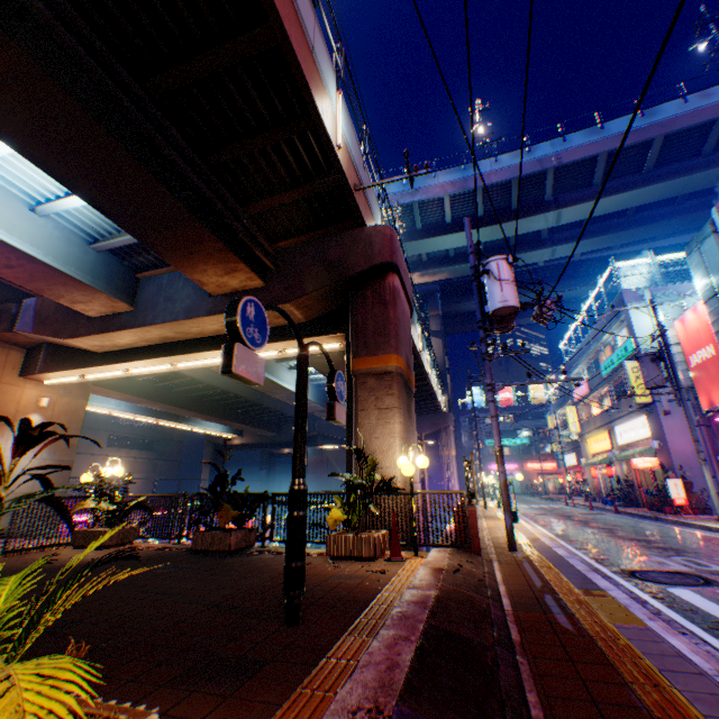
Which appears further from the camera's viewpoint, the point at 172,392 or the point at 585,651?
the point at 172,392

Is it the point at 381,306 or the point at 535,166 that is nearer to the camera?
the point at 381,306

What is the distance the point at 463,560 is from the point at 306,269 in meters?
8.96

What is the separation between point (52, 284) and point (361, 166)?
1066 centimetres

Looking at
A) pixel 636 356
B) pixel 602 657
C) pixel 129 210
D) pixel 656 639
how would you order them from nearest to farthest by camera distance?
pixel 602 657, pixel 656 639, pixel 129 210, pixel 636 356

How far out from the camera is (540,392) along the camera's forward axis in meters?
68.5

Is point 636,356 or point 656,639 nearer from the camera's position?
point 656,639

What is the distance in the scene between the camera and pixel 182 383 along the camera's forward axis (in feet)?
94.0

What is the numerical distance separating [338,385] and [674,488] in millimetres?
20461

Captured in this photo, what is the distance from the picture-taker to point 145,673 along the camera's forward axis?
2.83 meters

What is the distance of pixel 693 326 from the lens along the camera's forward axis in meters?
18.4

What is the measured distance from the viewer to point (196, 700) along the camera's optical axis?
246 cm

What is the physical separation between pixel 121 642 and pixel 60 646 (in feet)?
1.73

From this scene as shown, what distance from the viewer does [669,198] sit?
95.0 feet

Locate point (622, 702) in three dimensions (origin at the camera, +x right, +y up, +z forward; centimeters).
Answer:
(195, -255, 267)

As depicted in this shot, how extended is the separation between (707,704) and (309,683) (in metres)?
2.91

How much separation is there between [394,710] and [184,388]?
98.9ft

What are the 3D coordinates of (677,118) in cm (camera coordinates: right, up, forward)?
(2229, 1686, 2516)

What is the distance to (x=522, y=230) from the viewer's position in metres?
32.4

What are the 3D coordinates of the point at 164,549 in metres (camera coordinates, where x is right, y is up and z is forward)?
(-4.64, -4.54, 8.56)

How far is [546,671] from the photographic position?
3.13 metres

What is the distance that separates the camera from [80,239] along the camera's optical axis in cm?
1154

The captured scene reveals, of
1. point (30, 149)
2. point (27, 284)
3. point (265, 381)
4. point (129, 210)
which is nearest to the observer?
point (30, 149)
